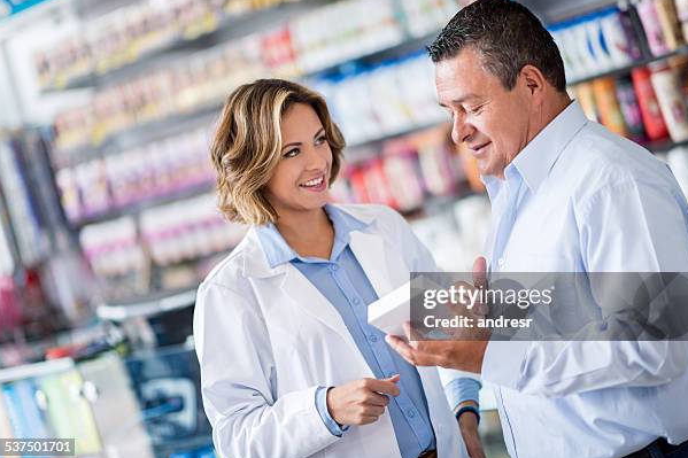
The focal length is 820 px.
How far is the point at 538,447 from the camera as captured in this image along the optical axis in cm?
162

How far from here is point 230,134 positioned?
202 cm

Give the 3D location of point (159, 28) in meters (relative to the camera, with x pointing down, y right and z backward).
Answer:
(-1.26, -1.16, -5.14)

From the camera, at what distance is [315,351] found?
1.85m

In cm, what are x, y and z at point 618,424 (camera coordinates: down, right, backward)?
(36, 50, -150)

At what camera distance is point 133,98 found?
17.6ft

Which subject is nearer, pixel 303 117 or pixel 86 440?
pixel 303 117

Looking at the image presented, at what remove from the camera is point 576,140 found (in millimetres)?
1614

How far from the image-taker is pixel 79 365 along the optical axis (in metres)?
2.83

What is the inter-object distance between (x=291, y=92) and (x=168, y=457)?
1266 mm

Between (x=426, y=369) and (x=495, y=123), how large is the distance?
0.64 m

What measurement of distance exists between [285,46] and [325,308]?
9.95 feet

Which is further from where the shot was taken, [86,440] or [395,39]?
[395,39]

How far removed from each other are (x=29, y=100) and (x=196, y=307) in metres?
5.16

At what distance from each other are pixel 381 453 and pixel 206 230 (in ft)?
12.1

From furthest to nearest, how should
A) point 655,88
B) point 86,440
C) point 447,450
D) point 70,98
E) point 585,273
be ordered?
1. point 70,98
2. point 655,88
3. point 86,440
4. point 447,450
5. point 585,273

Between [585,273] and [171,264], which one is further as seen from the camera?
[171,264]

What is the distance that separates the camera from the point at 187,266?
564cm

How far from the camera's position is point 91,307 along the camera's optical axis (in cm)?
614

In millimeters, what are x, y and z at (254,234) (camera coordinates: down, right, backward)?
(14, -221, -2013)

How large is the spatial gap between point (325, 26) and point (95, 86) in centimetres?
221

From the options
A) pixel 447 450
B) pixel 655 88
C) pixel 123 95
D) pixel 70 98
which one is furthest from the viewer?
pixel 70 98

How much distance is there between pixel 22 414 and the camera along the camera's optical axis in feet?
9.29
